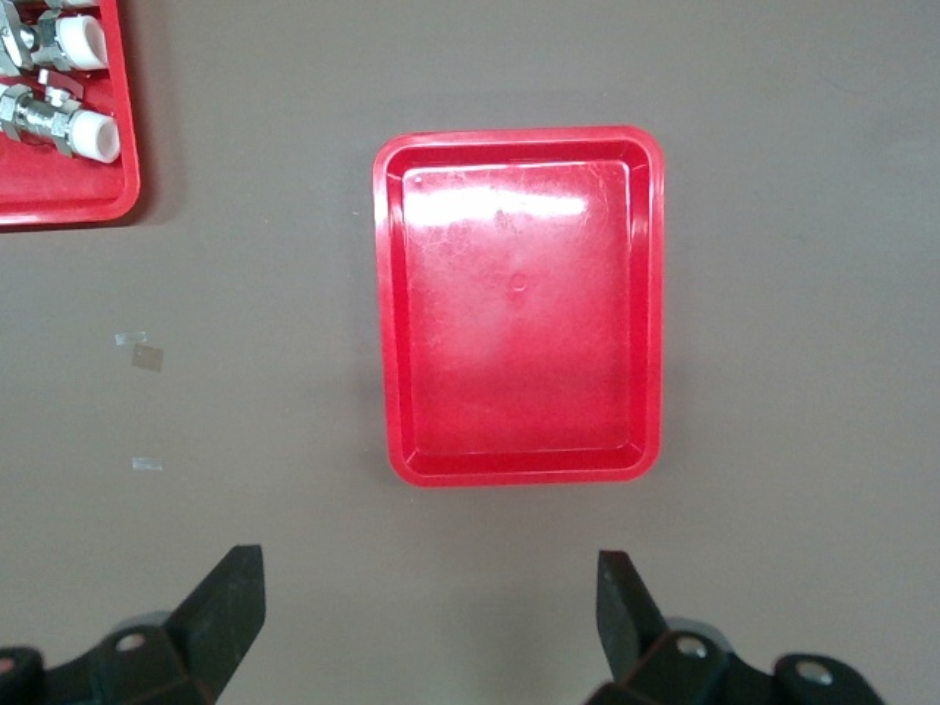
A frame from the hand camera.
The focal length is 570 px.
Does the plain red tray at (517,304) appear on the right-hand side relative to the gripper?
Yes
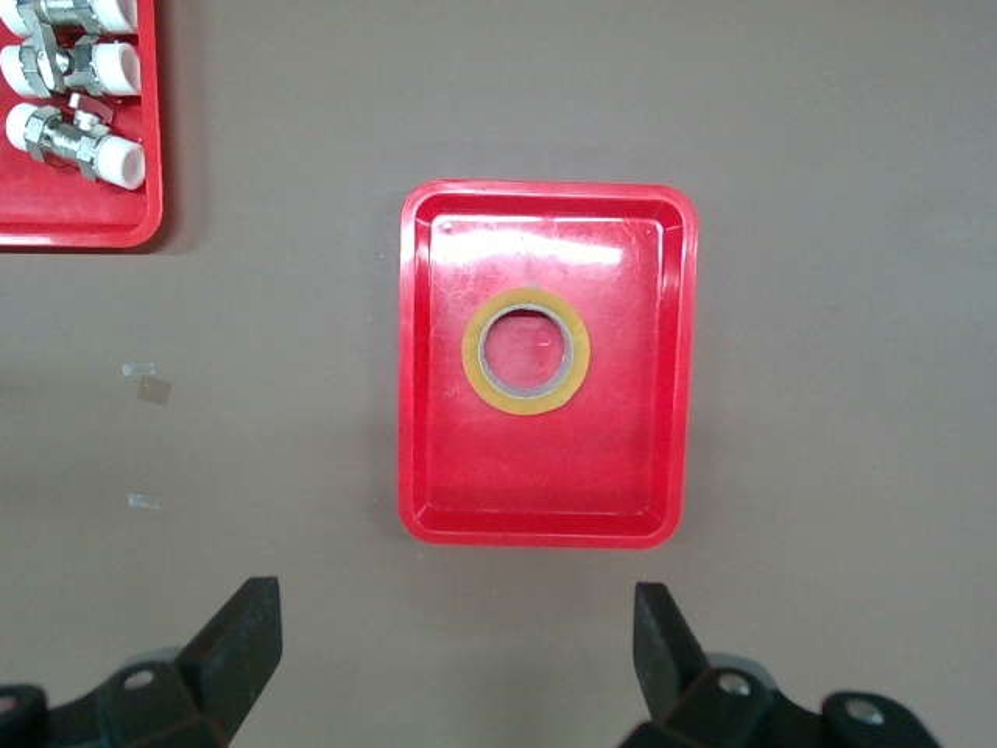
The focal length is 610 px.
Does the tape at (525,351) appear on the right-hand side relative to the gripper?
Yes
